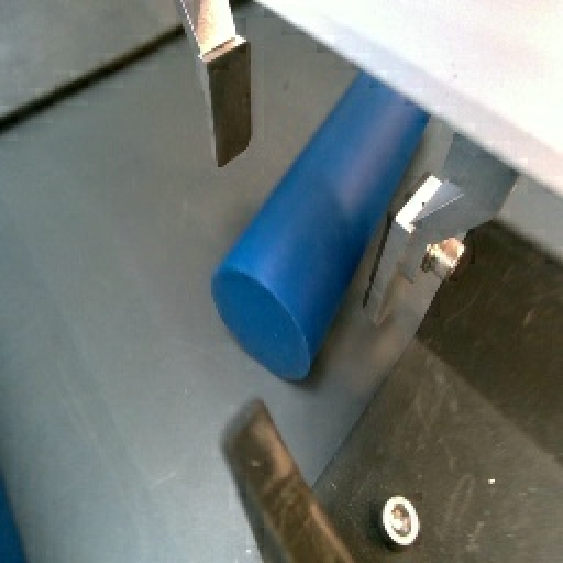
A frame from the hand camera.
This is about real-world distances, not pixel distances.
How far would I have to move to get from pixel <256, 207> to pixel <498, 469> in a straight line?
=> approx. 12.7 cm
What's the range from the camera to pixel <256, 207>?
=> approx. 17.4 cm
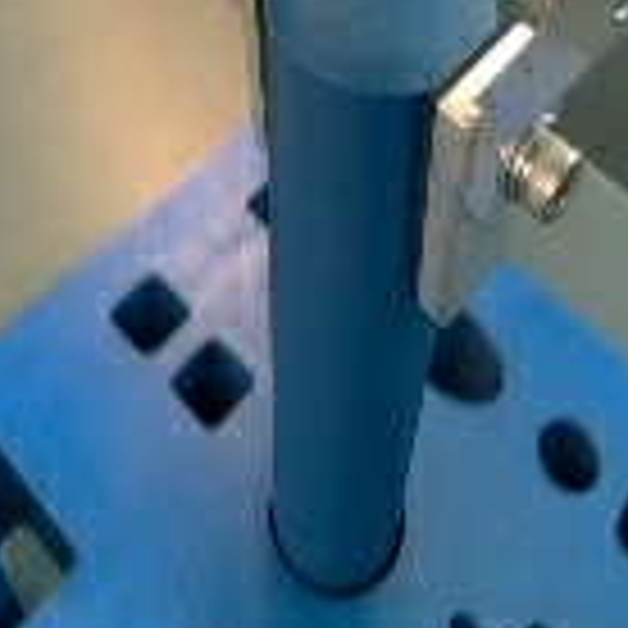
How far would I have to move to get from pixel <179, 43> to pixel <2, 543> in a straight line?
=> approx. 24.0 cm
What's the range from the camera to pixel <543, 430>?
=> approx. 24.8 cm
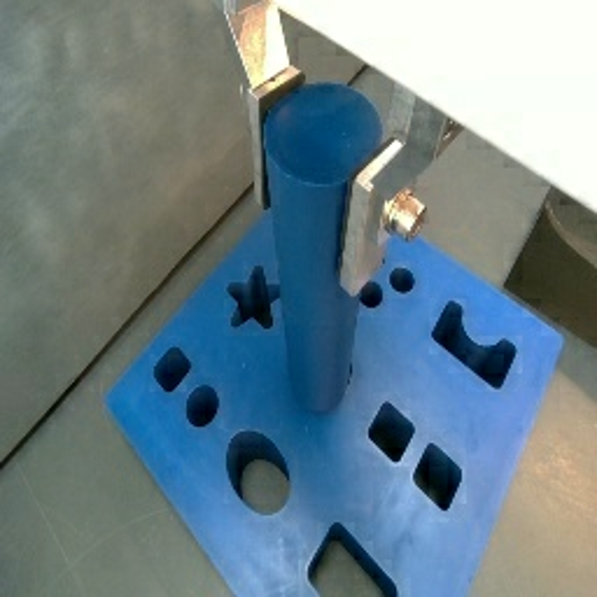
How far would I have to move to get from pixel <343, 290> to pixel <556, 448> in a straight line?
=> approx. 22.3 cm
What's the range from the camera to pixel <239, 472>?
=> approx. 26.2 cm
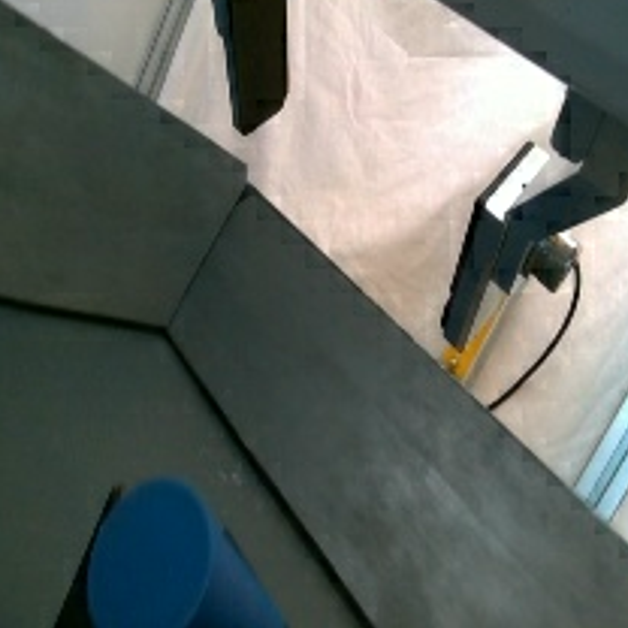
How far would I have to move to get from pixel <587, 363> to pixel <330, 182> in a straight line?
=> approx. 38.2 cm
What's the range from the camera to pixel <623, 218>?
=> approx. 52.6 cm
